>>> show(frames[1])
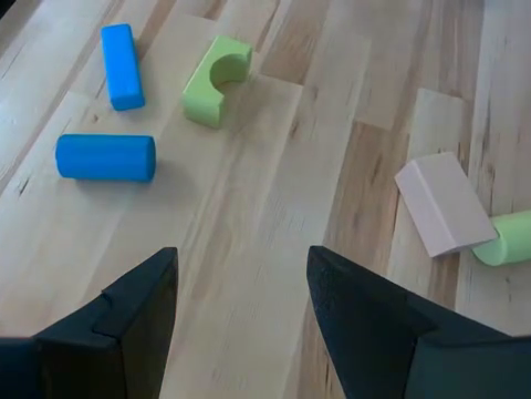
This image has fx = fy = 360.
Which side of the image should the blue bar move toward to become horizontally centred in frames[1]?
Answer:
Right
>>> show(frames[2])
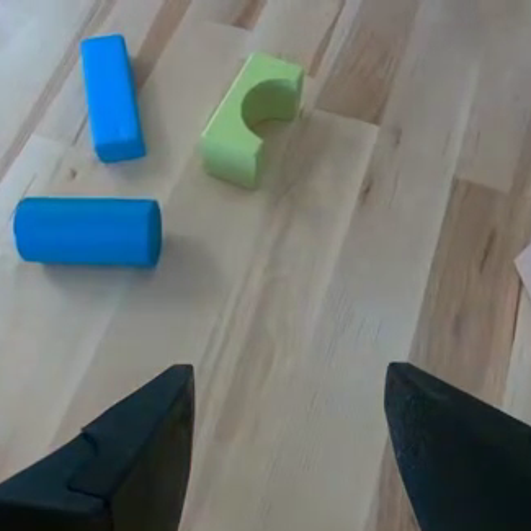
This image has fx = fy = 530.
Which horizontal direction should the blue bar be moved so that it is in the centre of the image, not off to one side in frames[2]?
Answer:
Right
